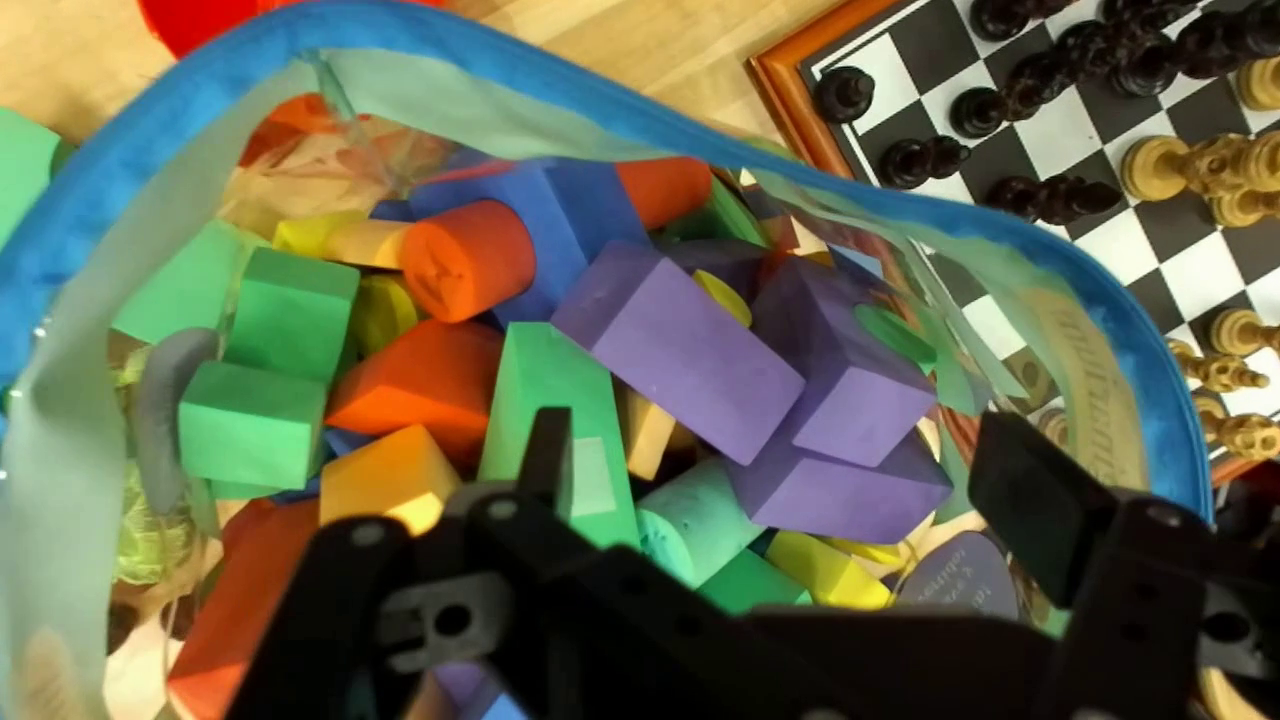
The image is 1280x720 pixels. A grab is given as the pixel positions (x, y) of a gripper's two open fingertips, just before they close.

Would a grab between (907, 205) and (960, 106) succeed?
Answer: Yes

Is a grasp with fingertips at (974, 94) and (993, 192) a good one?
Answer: No

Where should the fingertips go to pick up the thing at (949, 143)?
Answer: [[925, 109], [947, 206]]

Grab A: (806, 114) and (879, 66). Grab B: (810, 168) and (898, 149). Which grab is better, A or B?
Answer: A

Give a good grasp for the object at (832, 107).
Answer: [[807, 116], [883, 75]]

